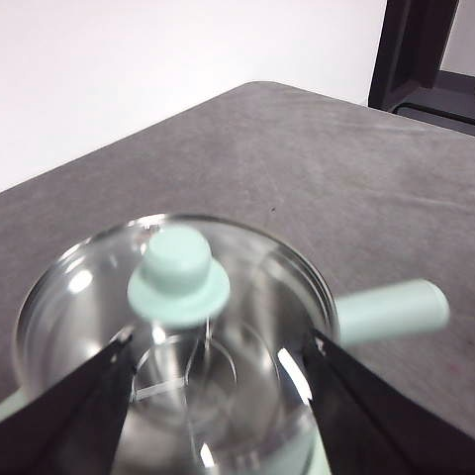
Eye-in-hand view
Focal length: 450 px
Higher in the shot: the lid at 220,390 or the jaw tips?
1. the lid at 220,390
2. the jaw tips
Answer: 2.
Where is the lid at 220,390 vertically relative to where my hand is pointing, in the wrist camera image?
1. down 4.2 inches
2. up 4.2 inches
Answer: 1.
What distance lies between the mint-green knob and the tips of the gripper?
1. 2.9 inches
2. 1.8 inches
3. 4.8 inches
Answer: 1.
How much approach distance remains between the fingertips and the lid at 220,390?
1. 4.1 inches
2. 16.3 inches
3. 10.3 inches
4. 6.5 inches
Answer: 1.
